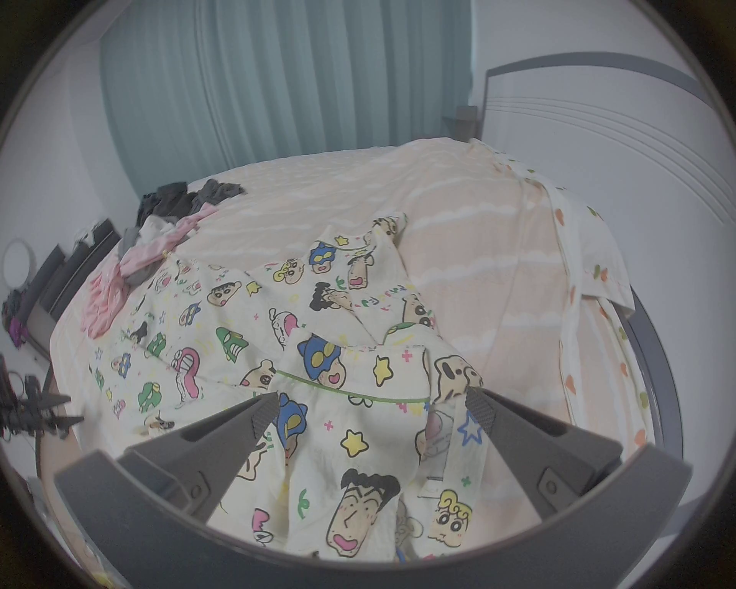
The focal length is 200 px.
Let me know the depth of the spot at pixel 298,193. Measure in metres.
Answer:
0.470 metres
the depth at the spot at pixel 432,354? Measure in metres.
Answer:
0.149 metres
farther from camera: the spot at pixel 332,183 or the spot at pixel 387,145?
Answer:
the spot at pixel 387,145
Let me know whether the spot at pixel 523,184 is farther from the camera than 0.1 metres.
Answer:
yes
For this image, is the camera closer to the spot at pixel 429,314 or not, when compared with the spot at pixel 373,391?
Answer:
no
So how far is the spot at pixel 523,184 from the spot at pixel 429,314? Measure in metres.
Answer:
0.250 metres
